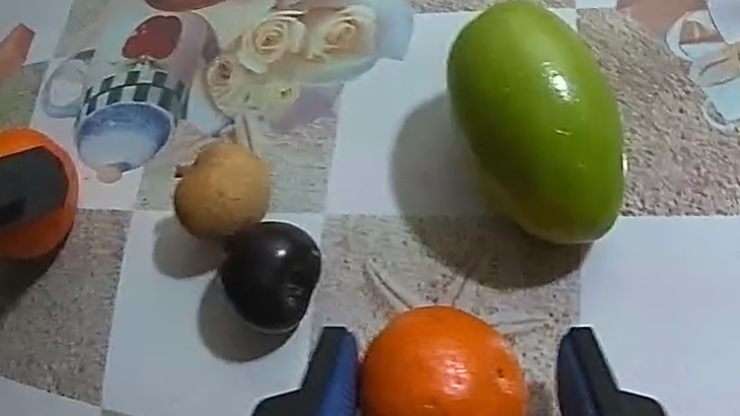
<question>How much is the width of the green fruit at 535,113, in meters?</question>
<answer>Somewhere near 0.033 m.</answer>
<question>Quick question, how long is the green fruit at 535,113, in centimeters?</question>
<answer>It comes to about 5.6 cm.</answer>
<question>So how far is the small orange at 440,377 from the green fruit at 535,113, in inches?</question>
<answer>The distance is about 2.2 in.</answer>
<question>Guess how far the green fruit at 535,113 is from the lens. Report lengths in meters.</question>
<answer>0.126 m or so.</answer>
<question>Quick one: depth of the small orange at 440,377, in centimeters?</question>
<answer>11.1 cm, roughly.</answer>
